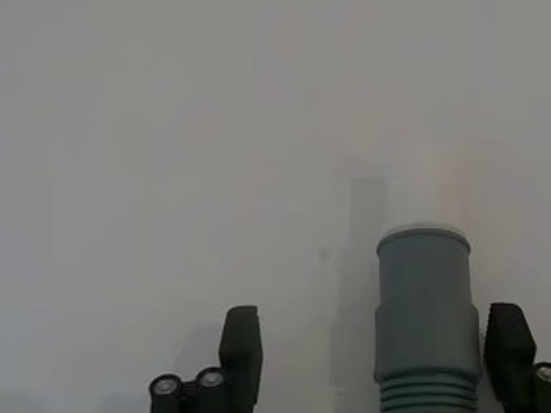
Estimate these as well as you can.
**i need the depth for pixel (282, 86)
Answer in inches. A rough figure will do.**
9 inches

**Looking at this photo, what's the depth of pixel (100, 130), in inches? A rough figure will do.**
9 inches

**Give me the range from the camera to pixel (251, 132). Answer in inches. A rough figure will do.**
8 inches

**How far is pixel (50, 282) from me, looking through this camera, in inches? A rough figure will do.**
8 inches

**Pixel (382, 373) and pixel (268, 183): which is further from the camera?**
Pixel (268, 183)

